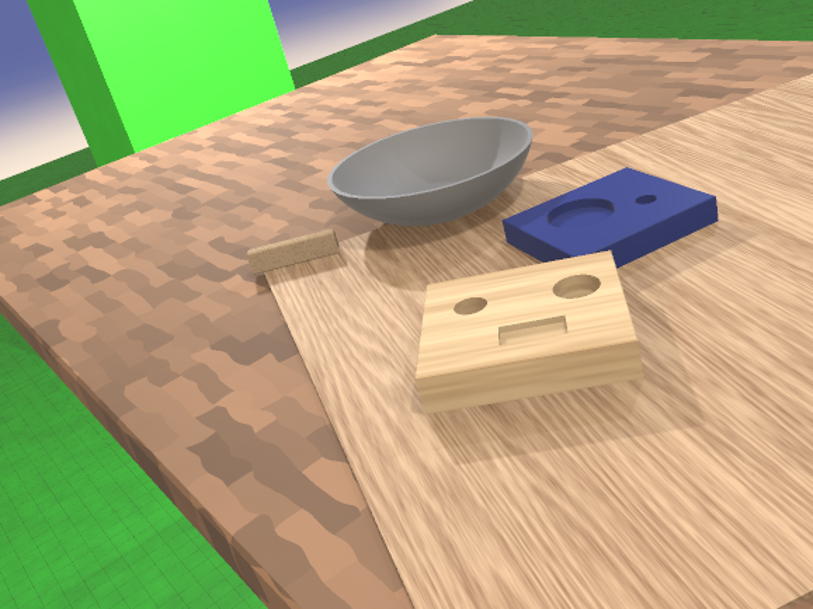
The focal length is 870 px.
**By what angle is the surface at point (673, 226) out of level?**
roughly 90°

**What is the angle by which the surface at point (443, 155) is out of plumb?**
roughly 44°

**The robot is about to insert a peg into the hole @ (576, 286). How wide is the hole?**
roughly 0.022 metres

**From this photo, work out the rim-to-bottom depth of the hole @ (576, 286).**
roughly 0.008 metres

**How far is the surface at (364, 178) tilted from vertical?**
roughly 38°

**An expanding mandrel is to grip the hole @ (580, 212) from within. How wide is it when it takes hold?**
roughly 0.037 metres

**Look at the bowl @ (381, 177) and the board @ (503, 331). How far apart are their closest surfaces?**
roughly 0.083 metres

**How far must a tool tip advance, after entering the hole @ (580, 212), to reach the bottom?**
roughly 0.005 metres

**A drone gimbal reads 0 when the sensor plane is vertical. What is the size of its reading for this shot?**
roughly 27°

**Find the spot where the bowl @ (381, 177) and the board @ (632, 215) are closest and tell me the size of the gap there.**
roughly 0.028 metres

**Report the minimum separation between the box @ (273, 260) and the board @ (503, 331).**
roughly 0.121 metres

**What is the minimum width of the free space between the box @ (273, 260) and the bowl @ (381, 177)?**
roughly 0.017 metres

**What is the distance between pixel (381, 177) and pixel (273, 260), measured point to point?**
roughly 0.104 metres

